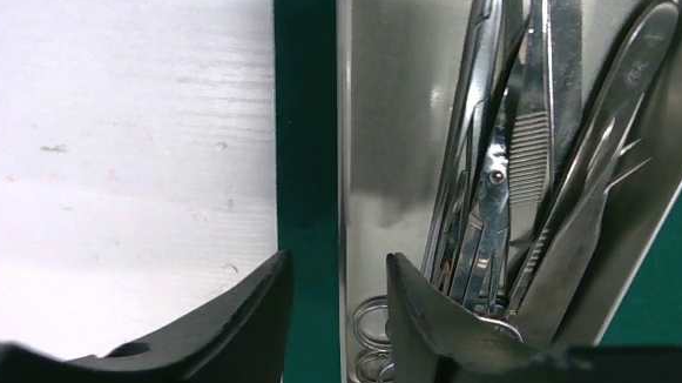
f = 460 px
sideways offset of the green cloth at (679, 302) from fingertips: 13 cm right.
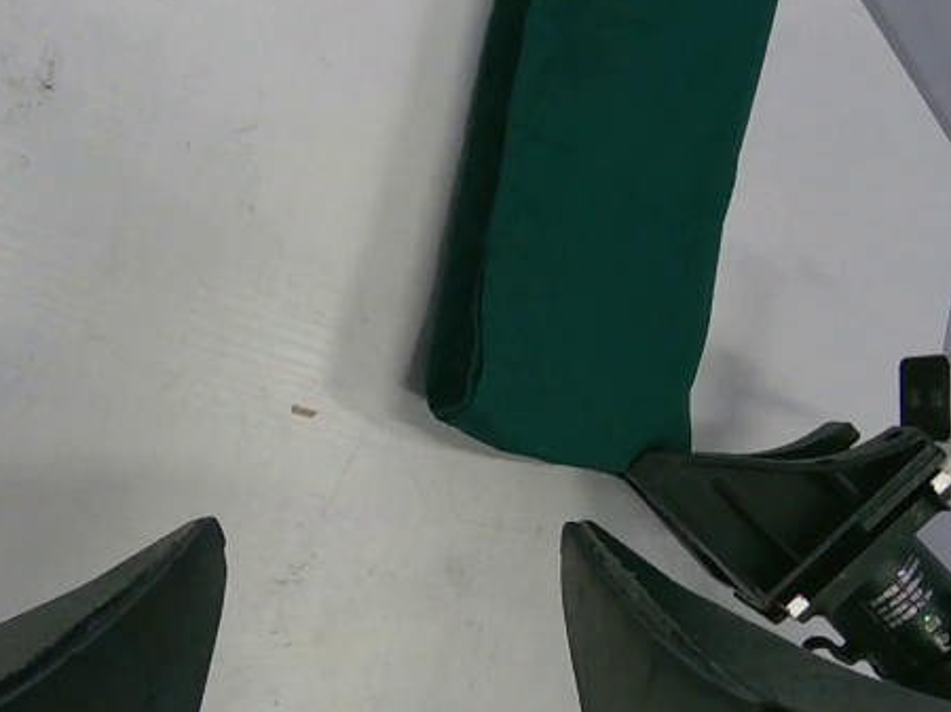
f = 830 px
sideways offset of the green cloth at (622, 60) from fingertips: 8 cm right.
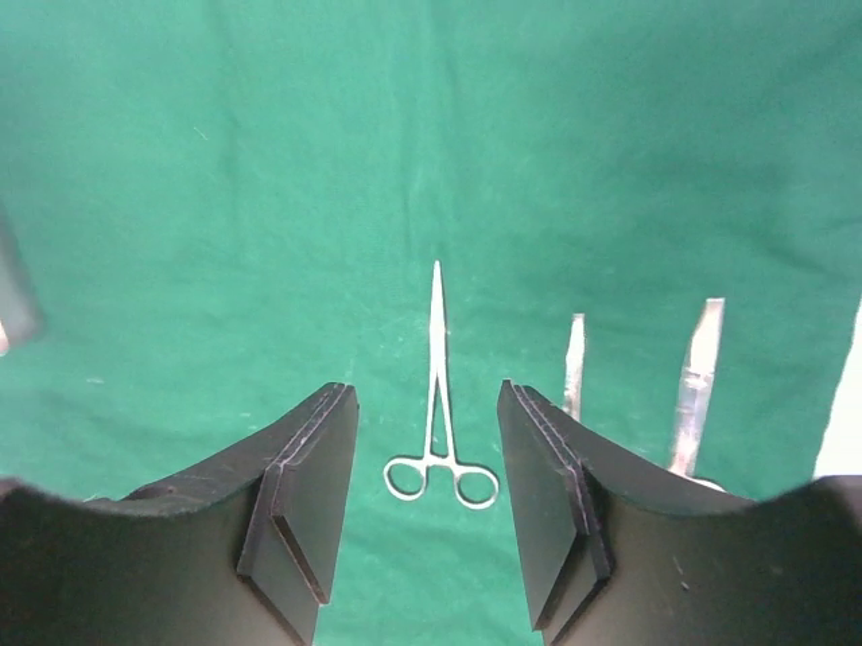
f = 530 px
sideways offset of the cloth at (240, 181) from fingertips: 10 cm left.
